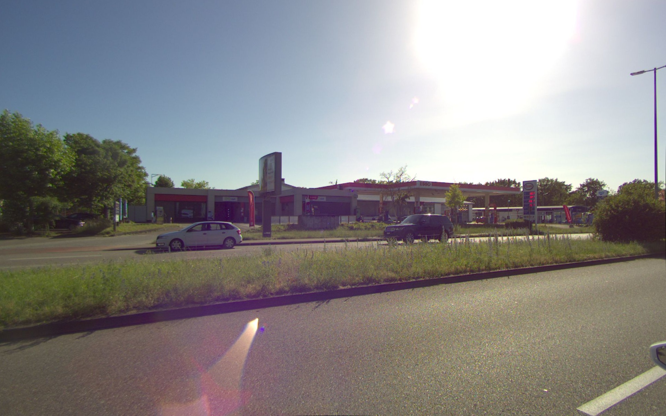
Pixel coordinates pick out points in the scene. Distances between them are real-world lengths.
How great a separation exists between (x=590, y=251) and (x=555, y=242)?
40.2 inches

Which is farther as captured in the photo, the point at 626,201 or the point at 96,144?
the point at 96,144

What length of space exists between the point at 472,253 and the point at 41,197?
27.5m

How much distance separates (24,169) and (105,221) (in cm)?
613

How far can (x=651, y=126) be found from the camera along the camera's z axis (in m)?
20.8

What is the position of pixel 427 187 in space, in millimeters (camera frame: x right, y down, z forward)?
(14970, -3570, 55882)

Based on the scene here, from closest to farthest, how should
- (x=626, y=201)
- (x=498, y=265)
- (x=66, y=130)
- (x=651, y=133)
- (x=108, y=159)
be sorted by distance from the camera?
1. (x=498, y=265)
2. (x=626, y=201)
3. (x=651, y=133)
4. (x=108, y=159)
5. (x=66, y=130)

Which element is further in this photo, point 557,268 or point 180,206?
point 180,206

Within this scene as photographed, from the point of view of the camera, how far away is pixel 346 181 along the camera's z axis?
48.9 metres

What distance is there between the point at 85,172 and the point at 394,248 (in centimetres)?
2974

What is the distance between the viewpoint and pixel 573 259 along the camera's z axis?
10.1 m

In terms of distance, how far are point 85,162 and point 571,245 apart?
110ft

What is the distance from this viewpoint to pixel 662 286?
22.6ft

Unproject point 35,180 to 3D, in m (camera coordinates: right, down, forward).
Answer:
(-20.83, -2.02, 23.70)

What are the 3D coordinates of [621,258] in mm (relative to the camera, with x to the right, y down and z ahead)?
(9225, 1487, 11002)

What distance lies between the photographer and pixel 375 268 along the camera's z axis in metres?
6.92

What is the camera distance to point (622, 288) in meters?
6.77

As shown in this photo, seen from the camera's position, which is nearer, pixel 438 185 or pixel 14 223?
pixel 14 223

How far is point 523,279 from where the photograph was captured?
7314 mm

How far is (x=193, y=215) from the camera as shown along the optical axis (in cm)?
4571

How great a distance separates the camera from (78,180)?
27934 millimetres

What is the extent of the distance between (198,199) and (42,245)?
29.9 metres

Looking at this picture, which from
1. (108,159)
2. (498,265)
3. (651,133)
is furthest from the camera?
(108,159)
